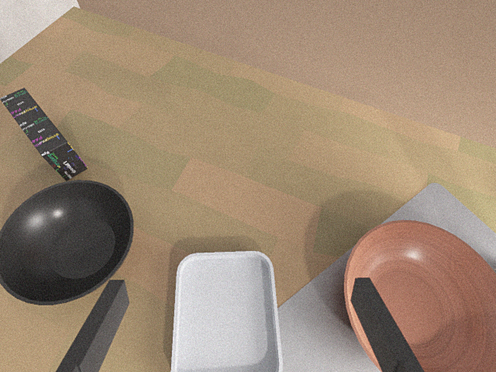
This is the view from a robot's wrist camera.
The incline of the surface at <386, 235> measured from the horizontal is 55 deg.
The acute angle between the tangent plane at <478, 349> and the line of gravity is 43 deg.
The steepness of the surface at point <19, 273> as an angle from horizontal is 59 deg.
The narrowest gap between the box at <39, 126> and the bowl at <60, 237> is 1.2 inches.
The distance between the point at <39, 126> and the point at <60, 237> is 5.0 inches.
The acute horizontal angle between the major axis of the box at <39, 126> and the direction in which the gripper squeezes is 48 deg.
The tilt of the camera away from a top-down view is 29 deg.
